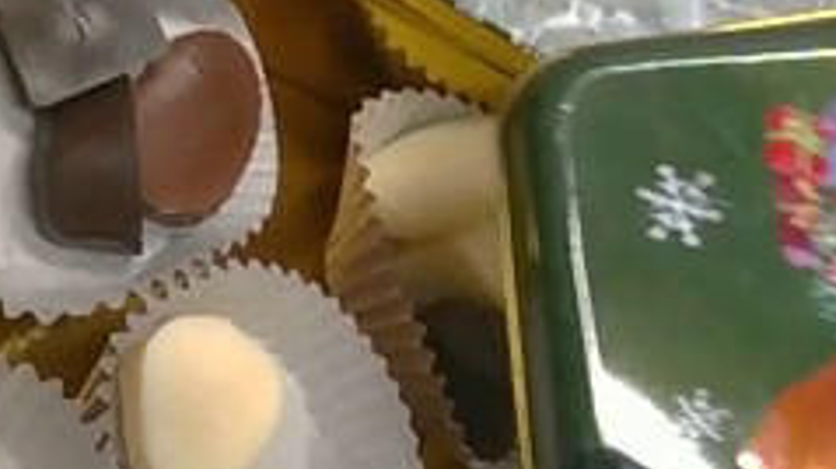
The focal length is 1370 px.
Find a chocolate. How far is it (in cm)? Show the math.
Pixel: (204, 85)
Endpoints: (199, 33), (199, 222)
Size in pixels = 222 − 33 = 189 px
Real size ≈ 3.6 cm
Depth = focal length × real size / size in pixels = 1370 × 3.6 / 189 = 26.1 cm
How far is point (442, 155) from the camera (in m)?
0.28
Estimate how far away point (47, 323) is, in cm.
22.0
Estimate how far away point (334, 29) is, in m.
0.27
